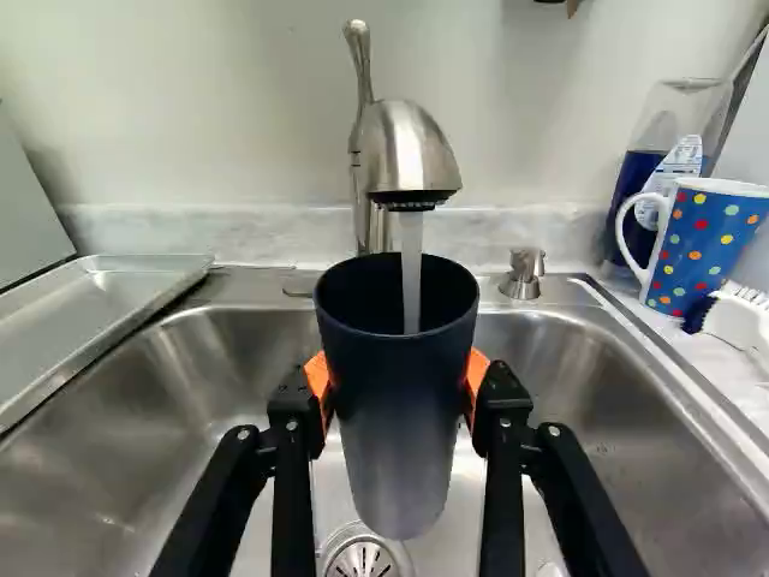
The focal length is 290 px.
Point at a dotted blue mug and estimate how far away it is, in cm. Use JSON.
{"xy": [711, 219], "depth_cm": 27.4}
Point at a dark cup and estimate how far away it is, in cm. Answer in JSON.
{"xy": [399, 381], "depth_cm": 10.1}
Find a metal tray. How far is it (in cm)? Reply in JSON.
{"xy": [65, 317], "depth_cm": 37.3}
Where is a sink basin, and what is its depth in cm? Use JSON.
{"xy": [102, 465], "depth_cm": 27.8}
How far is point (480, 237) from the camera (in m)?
0.44
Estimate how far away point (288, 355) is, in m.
0.40
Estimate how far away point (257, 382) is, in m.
0.41
